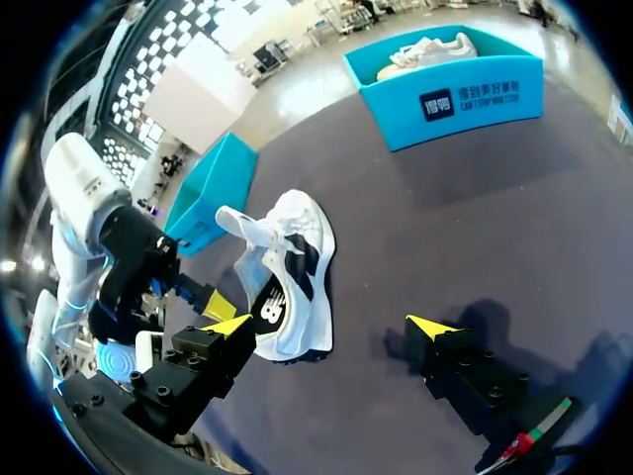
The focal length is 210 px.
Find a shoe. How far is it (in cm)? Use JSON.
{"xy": [282, 267], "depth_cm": 24.6}
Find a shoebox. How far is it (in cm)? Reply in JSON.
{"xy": [429, 103], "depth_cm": 24.5}
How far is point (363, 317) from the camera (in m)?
0.266
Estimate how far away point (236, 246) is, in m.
0.493
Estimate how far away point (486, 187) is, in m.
0.233
